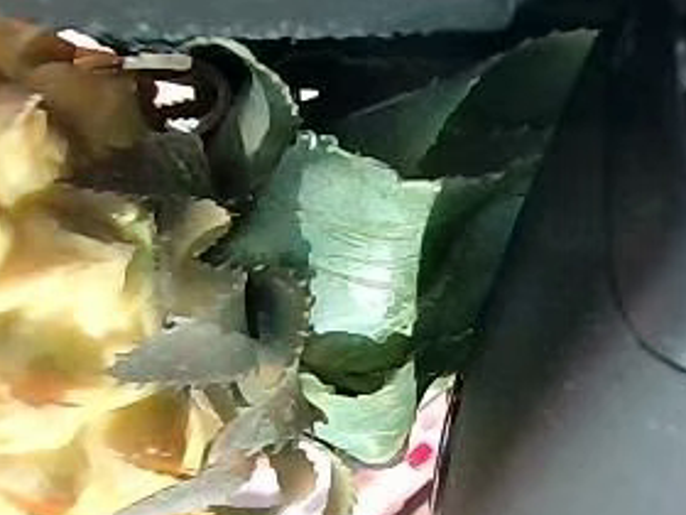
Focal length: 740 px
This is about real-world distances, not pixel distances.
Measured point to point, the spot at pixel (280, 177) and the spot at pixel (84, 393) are 3.4 centimeters apart.
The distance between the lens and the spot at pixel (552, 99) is 7.7 centimeters.
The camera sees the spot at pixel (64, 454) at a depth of 9.5 centimeters.
